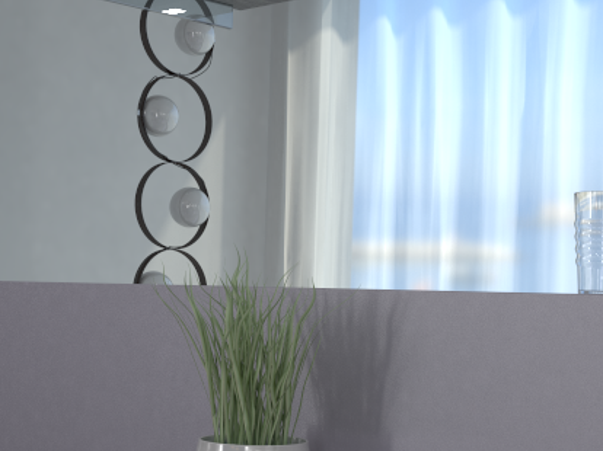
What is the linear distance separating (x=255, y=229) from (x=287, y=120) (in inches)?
22.1

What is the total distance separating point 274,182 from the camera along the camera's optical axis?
6.24 meters

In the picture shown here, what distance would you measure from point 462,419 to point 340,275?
424cm

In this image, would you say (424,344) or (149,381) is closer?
(424,344)

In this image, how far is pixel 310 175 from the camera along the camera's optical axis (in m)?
6.04

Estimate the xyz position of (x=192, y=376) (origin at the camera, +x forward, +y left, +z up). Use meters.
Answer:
(1.95, 0.16, -0.23)

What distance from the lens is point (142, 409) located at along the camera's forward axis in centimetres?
204

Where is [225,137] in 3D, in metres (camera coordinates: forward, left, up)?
(6.19, 0.36, 0.41)

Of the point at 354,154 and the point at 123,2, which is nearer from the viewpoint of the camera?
the point at 123,2

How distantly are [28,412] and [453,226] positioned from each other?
3.29 m

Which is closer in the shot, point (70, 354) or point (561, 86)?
point (70, 354)

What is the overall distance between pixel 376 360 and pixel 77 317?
0.68 m

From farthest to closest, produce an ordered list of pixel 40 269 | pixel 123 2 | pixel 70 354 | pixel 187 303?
pixel 40 269
pixel 123 2
pixel 70 354
pixel 187 303

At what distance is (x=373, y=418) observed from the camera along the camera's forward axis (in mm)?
1681

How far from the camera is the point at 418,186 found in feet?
18.2

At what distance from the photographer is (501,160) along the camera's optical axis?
5255 millimetres

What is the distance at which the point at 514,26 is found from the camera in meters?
5.20

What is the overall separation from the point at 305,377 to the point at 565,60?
11.7 ft

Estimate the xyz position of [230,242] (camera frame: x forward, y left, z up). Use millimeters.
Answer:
(6197, 335, -83)

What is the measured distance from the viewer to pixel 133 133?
229 inches

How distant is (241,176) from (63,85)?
104 cm

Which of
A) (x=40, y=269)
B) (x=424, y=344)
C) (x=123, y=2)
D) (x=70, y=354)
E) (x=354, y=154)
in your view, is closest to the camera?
(x=424, y=344)

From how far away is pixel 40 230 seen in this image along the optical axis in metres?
5.47
